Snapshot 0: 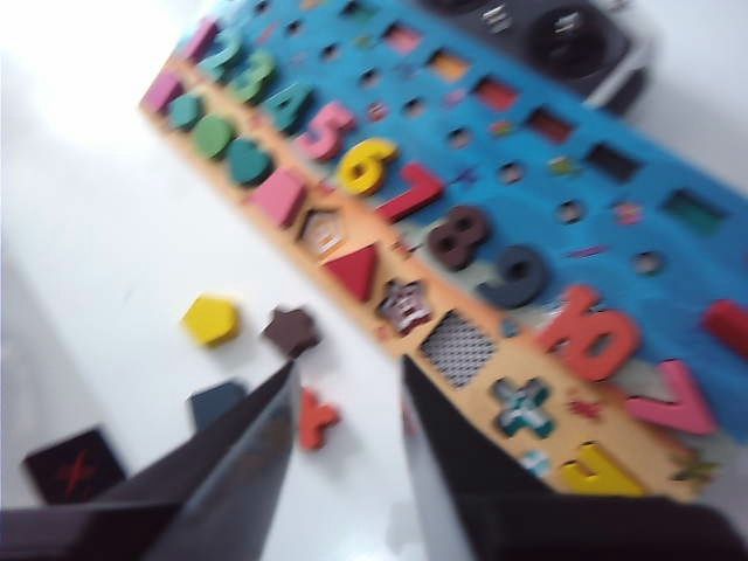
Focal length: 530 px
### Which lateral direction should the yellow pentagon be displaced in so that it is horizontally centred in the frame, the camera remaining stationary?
right

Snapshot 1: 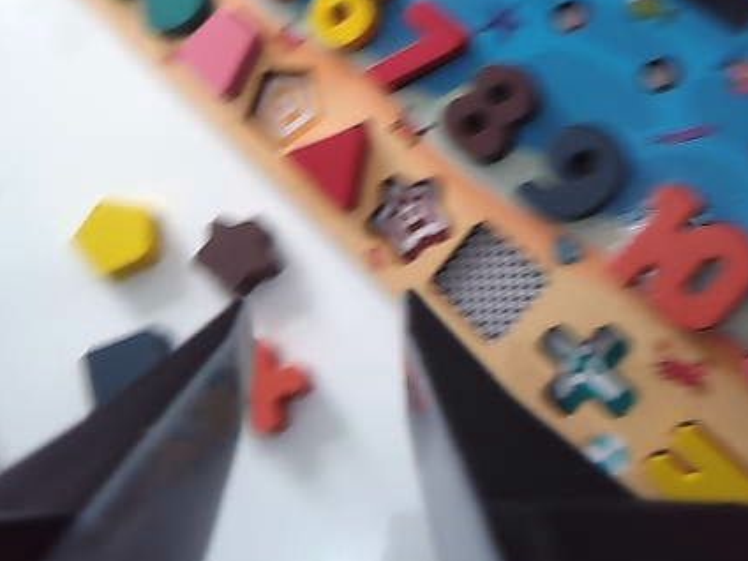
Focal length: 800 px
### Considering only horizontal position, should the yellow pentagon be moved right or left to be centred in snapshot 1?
right

